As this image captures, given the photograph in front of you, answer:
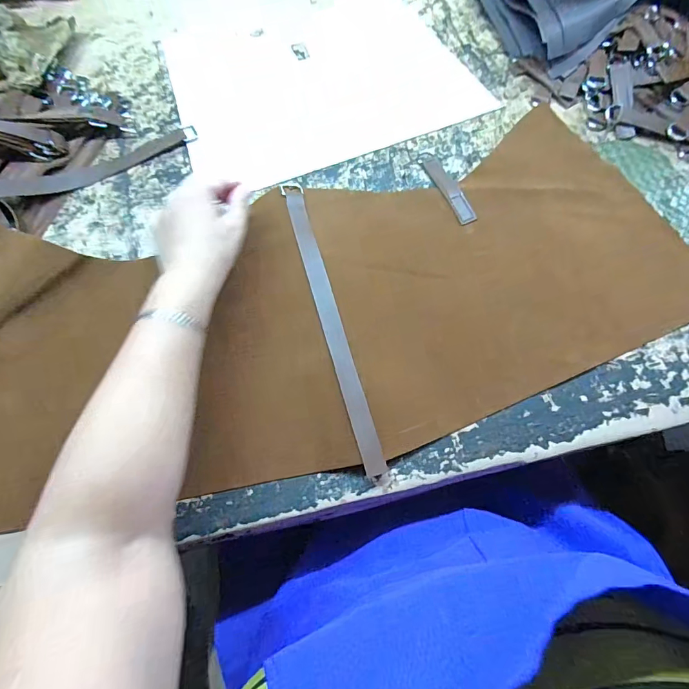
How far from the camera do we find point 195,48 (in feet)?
1.81

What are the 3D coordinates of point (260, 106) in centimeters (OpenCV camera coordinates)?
(-10.8, -30.4, 51.6)

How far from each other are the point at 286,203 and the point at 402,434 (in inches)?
10.86

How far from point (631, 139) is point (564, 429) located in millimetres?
390

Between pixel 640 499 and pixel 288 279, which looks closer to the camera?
pixel 288 279

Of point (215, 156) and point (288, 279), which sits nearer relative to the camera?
point (288, 279)

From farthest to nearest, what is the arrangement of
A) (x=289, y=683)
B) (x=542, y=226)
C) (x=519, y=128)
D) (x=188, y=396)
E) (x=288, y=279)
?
(x=519, y=128) → (x=542, y=226) → (x=288, y=279) → (x=188, y=396) → (x=289, y=683)

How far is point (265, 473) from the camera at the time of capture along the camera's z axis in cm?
35.6

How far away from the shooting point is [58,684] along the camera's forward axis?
7.31 inches

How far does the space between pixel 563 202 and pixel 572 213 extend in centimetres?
1.7

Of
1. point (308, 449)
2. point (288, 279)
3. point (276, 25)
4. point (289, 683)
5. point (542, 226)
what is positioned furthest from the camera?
point (276, 25)

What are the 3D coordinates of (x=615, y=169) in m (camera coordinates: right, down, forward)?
(0.320, -0.207, 0.477)

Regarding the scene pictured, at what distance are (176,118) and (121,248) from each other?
7.60 inches

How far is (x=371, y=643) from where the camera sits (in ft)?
0.68

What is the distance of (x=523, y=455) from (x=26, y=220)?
55.9 centimetres

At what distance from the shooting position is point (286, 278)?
1.356 ft

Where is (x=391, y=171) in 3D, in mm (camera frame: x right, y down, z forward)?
(56, -205, 479)

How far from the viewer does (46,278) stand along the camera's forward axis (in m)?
0.41

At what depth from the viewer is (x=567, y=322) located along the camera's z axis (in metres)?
0.42

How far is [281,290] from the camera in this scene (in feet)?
1.35

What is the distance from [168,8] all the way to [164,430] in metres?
0.64

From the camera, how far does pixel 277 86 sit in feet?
1.74

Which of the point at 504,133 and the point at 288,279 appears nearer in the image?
the point at 288,279
